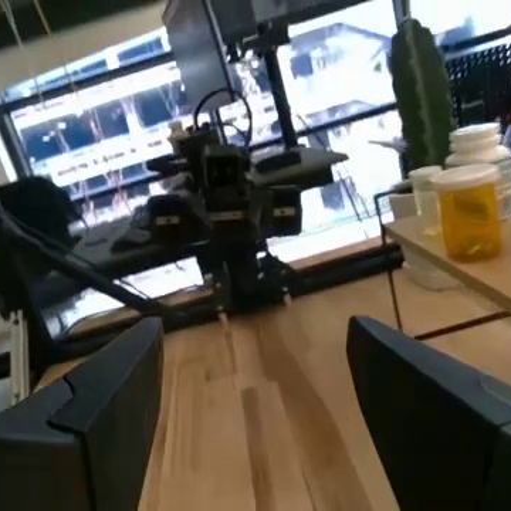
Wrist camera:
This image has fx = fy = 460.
1. In the picture, does the path from the cactus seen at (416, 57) to the bottle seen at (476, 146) go down or up?
down
2. Okay, so there's the bottle. Is the cactus closer to the camera than that, or farther?
farther
3. Image question: is the yellow cup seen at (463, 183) up or down from the cactus?
down
